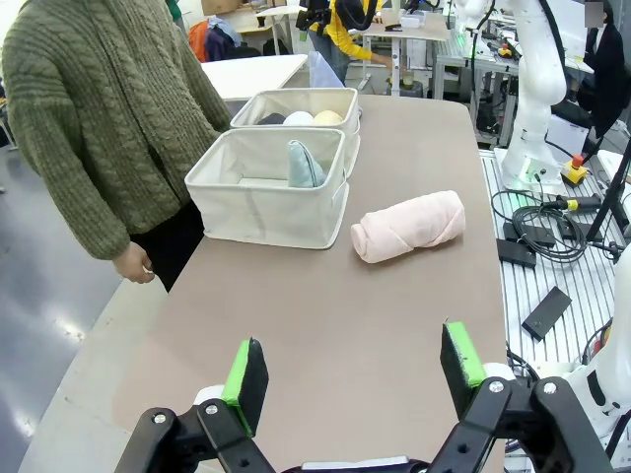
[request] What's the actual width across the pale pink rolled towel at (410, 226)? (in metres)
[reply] 0.084 m.
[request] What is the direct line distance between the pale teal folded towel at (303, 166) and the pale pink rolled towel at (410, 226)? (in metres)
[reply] 0.211 m.
